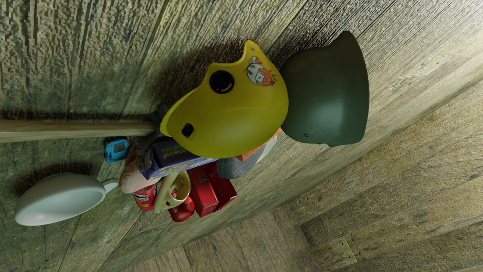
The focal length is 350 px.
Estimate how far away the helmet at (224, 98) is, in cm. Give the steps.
Endpoints: (272, 63), (190, 152)
Real size ≈ 22.0 cm
Size in the image = √((272 - 190)² + (152 - 63)²) = 121 px
Depth = focal length × real size / size in the image = 350 × 22.0 / 121 = 63.6 cm
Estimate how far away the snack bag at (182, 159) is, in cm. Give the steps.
Endpoints: (146, 179), (217, 158)
Real size ≈ 15.5 cm
Size in the image = √((217 - 146)² + (179 - 158)²) = 74 px
Depth = focal length × real size / size in the image = 350 × 15.5 / 74 = 73.3 cm
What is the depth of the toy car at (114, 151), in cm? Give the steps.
Endpoints: (115, 137), (115, 162)
Real size ≈ 5.3 cm
Size in the image = 162 - 137 = 25 px
Depth = focal length × real size / size in the image = 350 × 5.3 / 25 = 74.2 cm
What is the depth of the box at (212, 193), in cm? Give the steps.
Endpoints: (201, 165), (219, 210)
Real size ≈ 14.7 cm
Size in the image = √((219 - 201)² + (210 - 165)²) = 48 px
Depth = focal length × real size / size in the image = 350 × 14.7 / 48 = 107.2 cm
